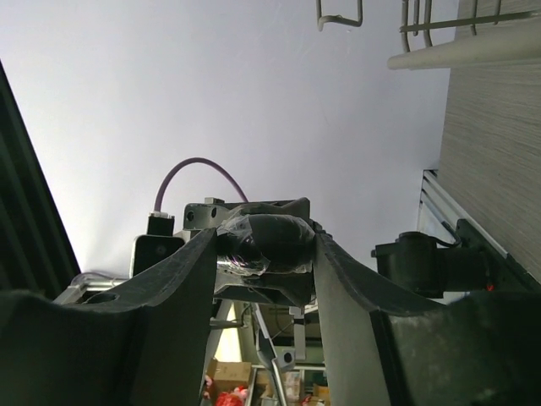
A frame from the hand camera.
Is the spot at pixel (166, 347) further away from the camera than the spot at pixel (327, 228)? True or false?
False.

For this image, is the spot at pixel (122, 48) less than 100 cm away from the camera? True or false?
True.

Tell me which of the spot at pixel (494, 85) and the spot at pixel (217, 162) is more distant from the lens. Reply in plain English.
The spot at pixel (217, 162), it's more distant.

